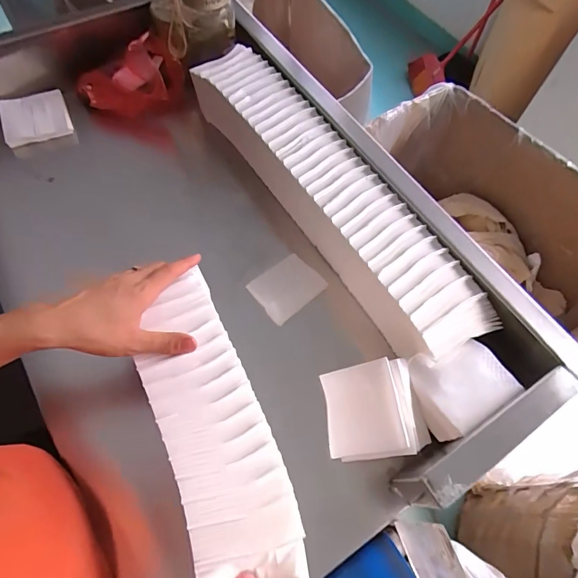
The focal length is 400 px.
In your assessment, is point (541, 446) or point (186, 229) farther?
point (541, 446)

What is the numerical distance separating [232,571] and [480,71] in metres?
2.213

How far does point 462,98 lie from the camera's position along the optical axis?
3.015ft

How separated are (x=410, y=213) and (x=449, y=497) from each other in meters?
0.324

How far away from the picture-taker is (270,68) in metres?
0.625

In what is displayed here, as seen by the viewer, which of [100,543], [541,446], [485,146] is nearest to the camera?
[100,543]

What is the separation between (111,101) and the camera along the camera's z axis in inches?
26.89

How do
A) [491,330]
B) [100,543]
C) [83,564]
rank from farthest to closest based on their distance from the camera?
[491,330] > [100,543] > [83,564]

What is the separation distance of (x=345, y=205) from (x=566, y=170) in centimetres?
59.0

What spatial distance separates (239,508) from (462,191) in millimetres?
923

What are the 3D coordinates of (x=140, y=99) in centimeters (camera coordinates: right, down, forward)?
(-24.8, -31.8, 67.1)

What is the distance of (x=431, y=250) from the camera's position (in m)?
0.490

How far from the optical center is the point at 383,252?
484 mm

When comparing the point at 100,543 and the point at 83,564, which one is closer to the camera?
the point at 83,564

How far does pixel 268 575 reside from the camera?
35.7 cm

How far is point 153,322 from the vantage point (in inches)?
16.90

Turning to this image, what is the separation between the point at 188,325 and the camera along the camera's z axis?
42.8 cm

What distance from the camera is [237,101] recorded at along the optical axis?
604 millimetres

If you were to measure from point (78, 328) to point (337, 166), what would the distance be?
37.5 centimetres

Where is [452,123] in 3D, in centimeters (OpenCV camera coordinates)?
(39.3, -39.6, 95.9)

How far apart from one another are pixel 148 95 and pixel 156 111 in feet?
0.100

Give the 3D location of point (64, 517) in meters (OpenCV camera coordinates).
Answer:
(-0.204, 0.208, 0.364)

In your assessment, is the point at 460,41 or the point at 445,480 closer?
the point at 445,480
